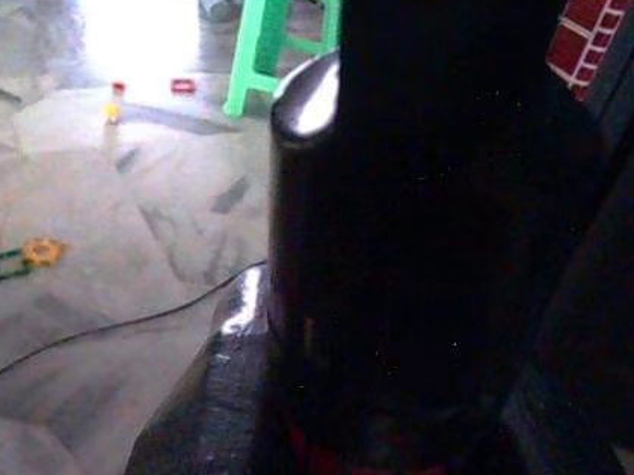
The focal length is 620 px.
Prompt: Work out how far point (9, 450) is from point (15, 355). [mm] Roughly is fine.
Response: Approximately 171 mm.

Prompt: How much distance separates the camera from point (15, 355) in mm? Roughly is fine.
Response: Approximately 991 mm.

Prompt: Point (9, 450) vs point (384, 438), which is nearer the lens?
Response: Point (384, 438).

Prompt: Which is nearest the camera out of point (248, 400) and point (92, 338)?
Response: Point (248, 400).

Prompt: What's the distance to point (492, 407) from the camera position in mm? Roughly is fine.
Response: Approximately 61 mm.

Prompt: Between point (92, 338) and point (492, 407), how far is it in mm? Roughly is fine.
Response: Approximately 1073 mm.

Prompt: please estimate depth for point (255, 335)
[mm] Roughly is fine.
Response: Approximately 70 mm.

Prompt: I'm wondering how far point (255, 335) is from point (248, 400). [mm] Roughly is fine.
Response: Approximately 9 mm.

